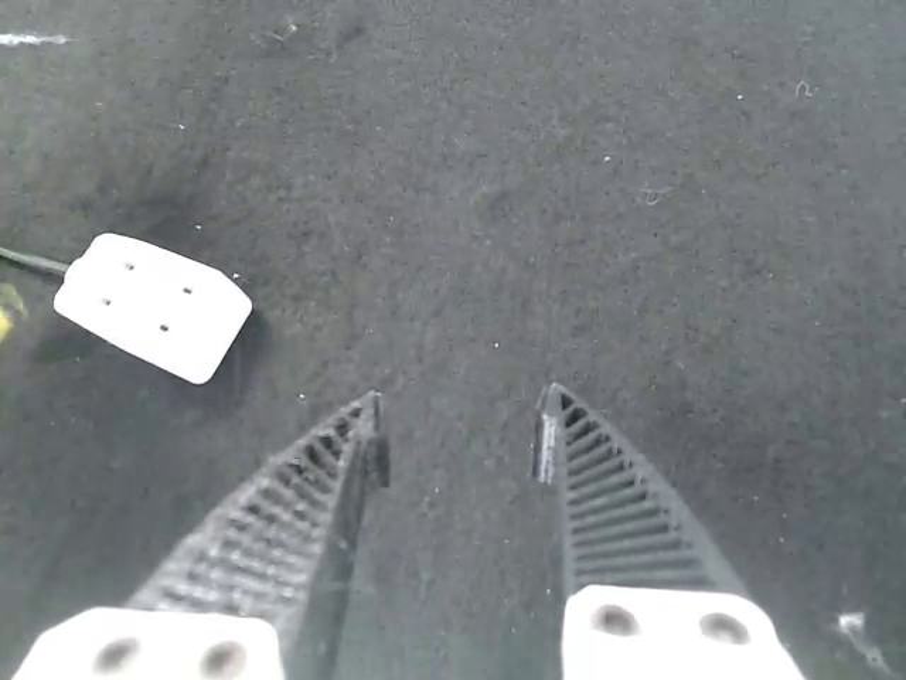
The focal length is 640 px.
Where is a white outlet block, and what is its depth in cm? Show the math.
Position in the image: (162, 305)
Edge pixels: (72, 263), (233, 340)
Size in pixels = √((233 - 72)² + (340 - 263)²) = 178 px
Physical size ≈ 5.3 cm
Distance = focal length × physical size / size in pixels = 640 × 5.3 / 178 = 19.1 cm
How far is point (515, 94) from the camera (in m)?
0.211
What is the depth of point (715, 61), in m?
0.206
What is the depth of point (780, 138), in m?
0.195
